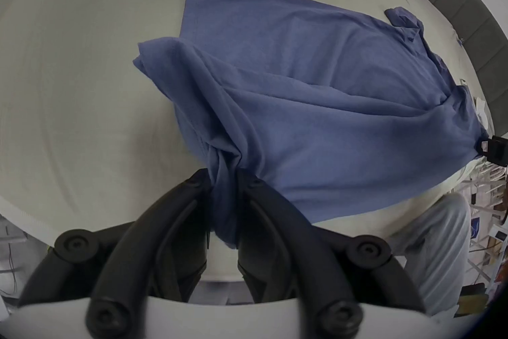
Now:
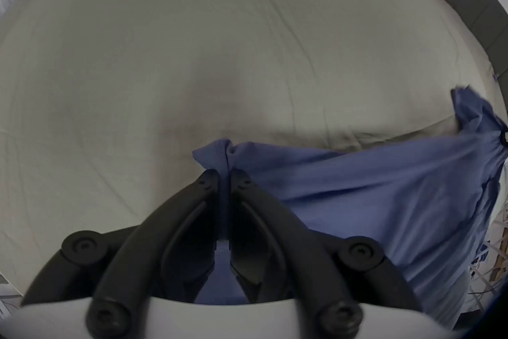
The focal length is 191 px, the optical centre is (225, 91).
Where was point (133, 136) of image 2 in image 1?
[146, 3]
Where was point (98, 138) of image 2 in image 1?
[121, 7]
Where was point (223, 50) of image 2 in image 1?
out of view
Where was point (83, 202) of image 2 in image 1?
[101, 40]
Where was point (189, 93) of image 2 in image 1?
out of view
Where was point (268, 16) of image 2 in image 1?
out of view
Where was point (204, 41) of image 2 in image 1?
out of view
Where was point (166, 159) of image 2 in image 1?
[167, 10]
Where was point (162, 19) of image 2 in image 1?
out of view
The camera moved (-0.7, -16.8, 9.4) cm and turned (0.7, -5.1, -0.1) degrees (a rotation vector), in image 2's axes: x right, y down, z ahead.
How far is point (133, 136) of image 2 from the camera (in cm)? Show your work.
Same point in image 1: (146, 3)
Lens distortion: too large to triangulate
Depth by eye ≈ 16.2 cm
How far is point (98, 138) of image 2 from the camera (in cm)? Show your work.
Same point in image 1: (121, 7)
Lens distortion: too large to triangulate
Depth by eye ≈ 15.9 cm
